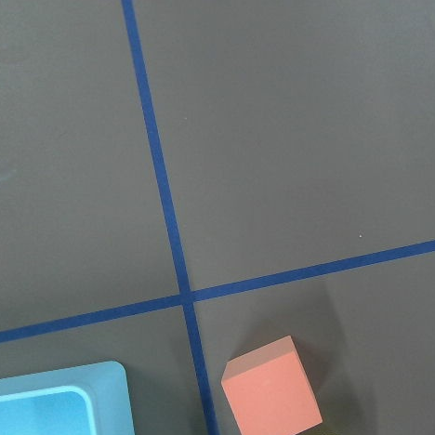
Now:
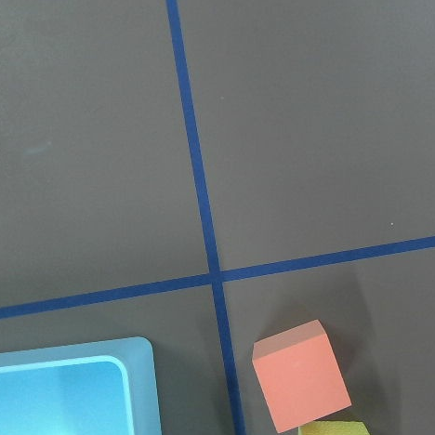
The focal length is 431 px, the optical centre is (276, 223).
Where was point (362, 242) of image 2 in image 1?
[331, 255]
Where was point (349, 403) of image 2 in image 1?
[320, 420]
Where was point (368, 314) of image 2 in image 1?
[341, 328]
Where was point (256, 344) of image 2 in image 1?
[228, 363]
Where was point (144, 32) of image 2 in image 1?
[105, 55]
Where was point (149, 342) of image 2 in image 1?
[121, 365]
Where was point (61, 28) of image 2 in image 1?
[22, 55]
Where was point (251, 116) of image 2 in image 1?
[215, 135]
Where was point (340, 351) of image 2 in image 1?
[314, 366]
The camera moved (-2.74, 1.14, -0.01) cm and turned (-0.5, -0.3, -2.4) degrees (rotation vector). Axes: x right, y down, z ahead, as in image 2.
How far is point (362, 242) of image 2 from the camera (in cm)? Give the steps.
In image 1: (331, 255)
Lens distortion: small
With the camera's turn undone = (331, 255) rotated by (0.5, 0.3, 2.4) degrees = (332, 254)
Disparity in x = 332 - 362 = -30 px
Pixels from centre = 332 - 276 = 56 px
Depth = (focal length * move right - pixels from centre * move ahead) / disparity = (431 * (-2.74) - 56 * (-0.01)) / (-30) = (-1180.94 - (-0.56)) / (-30) = -1180.38 / (-30) = 39.3 cm
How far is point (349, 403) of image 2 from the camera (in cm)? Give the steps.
In image 1: (320, 420)
Lens distortion: small
With the camera's turn undone = (320, 420) rotated by (0.5, 0.3, 2.4) degrees = (314, 417)
Disparity in x = 314 - 349 = -35 px
Pixels from centre = 314 - 276 = 38 px
Depth = (focal length * move right - pixels from centre * move ahead) / disparity = (431 * (-2.74) - 38 * (-0.01)) / (-35) = (-1180.94 - (-0.38)) / (-35) = -1180.56 / (-35) = 33.7 cm
